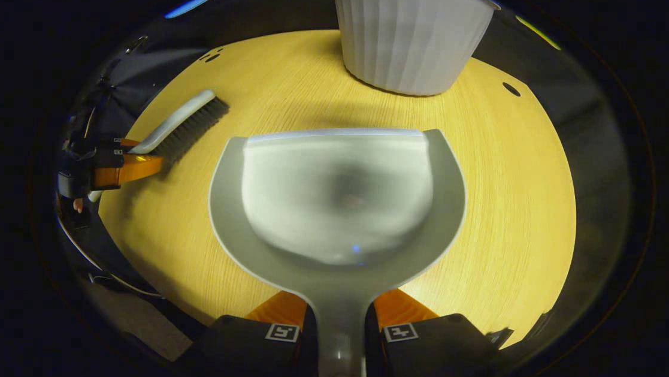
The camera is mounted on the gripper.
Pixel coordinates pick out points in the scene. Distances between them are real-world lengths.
From point <423, 135> to point <471, 123> it is 10.9 cm.
Point <365, 235> lies at roughly 15.3 cm from the camera.
The picture puts point <256, 240> at a depth of 14.8 cm.
Along the camera's viewing axis, point <423, 135> is 16.3 cm out.
